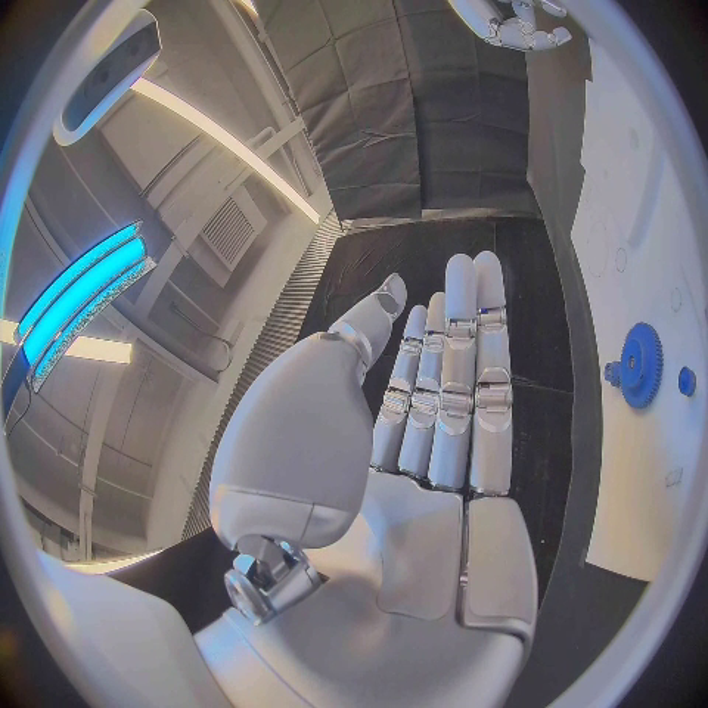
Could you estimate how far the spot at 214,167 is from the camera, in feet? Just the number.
3.9
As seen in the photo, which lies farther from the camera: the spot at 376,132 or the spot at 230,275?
spot at 230,275
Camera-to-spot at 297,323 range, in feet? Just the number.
4.0
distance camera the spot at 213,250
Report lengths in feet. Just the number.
4.5
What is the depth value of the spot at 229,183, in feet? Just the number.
4.2
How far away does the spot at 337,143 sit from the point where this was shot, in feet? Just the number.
3.2
